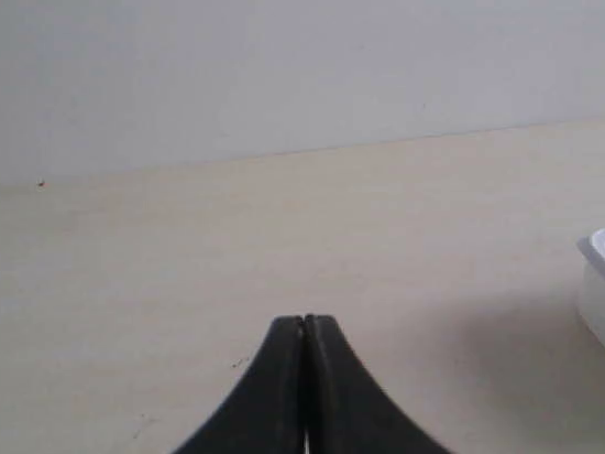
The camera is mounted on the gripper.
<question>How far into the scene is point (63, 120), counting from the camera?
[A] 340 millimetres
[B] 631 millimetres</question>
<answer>B</answer>
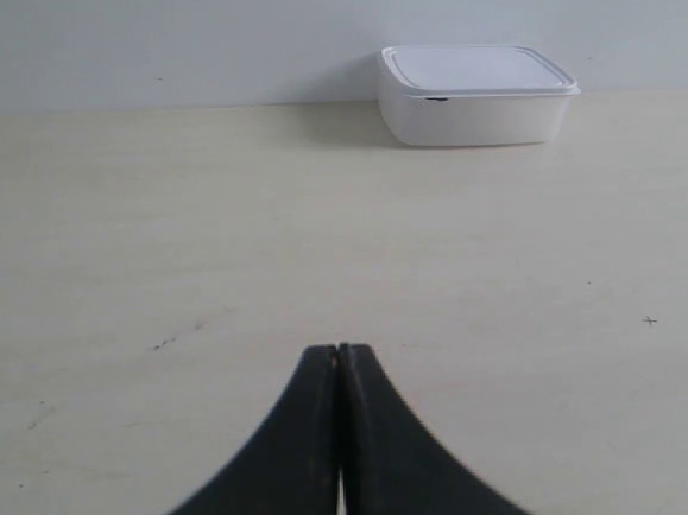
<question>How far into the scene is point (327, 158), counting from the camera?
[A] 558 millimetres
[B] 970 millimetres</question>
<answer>A</answer>
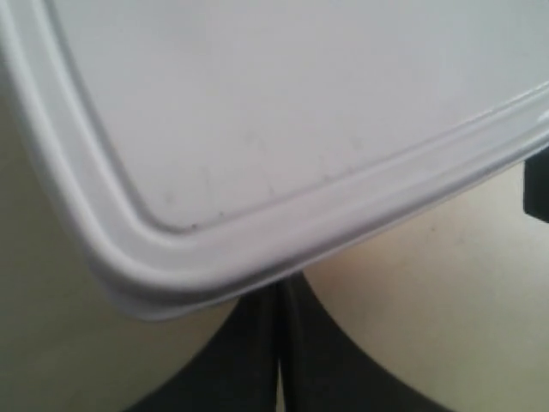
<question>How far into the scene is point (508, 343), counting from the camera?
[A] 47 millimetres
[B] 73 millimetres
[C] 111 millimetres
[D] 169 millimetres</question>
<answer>D</answer>
